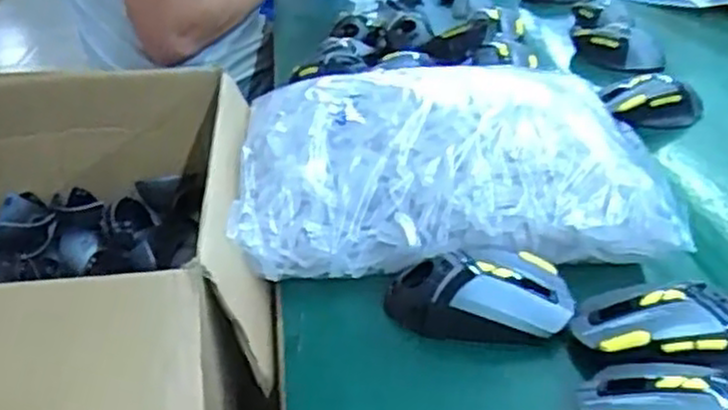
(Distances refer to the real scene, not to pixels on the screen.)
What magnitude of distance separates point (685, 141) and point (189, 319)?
56.1cm

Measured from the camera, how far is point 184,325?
417mm

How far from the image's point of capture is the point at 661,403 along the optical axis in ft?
1.317

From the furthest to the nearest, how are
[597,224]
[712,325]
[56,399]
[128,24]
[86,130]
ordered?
[128,24] → [86,130] → [597,224] → [712,325] → [56,399]

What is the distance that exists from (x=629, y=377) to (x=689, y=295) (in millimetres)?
69

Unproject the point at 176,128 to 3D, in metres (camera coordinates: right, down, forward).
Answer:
(-0.185, -0.075, 0.737)

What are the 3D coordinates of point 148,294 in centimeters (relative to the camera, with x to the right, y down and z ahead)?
(-12.2, 5.1, 42.1)

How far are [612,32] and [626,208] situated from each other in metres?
0.466

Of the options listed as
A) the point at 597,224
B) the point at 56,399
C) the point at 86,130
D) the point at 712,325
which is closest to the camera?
the point at 56,399

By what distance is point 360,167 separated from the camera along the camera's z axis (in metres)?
0.563

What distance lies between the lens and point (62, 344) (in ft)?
1.352

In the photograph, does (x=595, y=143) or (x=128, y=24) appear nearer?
(x=595, y=143)

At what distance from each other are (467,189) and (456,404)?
0.154 meters

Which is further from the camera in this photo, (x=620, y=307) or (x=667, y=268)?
(x=667, y=268)

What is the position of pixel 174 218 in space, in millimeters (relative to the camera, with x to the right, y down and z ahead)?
(-191, 14, 752)

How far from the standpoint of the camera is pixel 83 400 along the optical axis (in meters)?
0.406

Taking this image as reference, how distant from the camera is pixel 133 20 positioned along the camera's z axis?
1099mm

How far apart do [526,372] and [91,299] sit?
261 millimetres

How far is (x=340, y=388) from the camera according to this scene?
46.9cm

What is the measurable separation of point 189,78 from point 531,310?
0.400m

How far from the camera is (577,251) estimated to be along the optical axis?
1.781 ft

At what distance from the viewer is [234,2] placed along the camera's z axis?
1.108m
